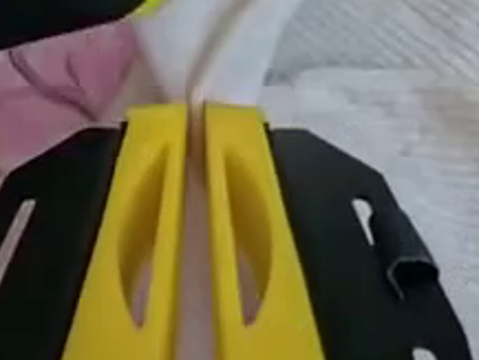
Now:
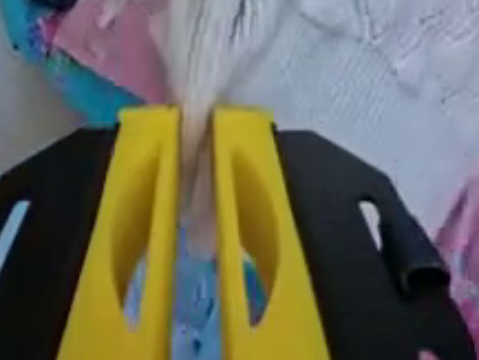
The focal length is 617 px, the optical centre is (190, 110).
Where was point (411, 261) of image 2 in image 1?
on the gripper
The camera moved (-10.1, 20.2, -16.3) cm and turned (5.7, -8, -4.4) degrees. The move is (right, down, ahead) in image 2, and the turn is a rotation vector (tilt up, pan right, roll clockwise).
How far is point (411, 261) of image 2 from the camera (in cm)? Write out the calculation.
Match in image 1: it moves with the camera, so can't triangulate
Estimated depth ≈ 8.0 cm
